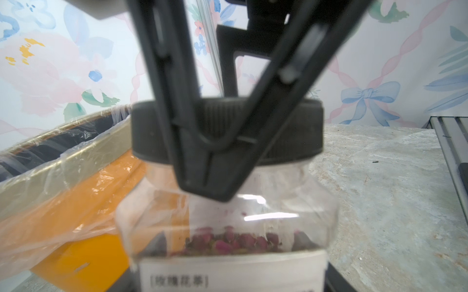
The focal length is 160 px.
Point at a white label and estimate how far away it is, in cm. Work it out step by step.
Position in the image: (291, 272)
Edges: (140, 279), (325, 270)
Span in pixels = sqrt((325 - 140)^2 + (279 - 270)^2) = 185 px
True span: about 6.7 cm
Depth = focal length * true span / span in pixels = 160 * 6.7 / 185 = 5.8 cm
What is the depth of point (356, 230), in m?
0.285
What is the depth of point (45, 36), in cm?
38.1
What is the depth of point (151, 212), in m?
0.068
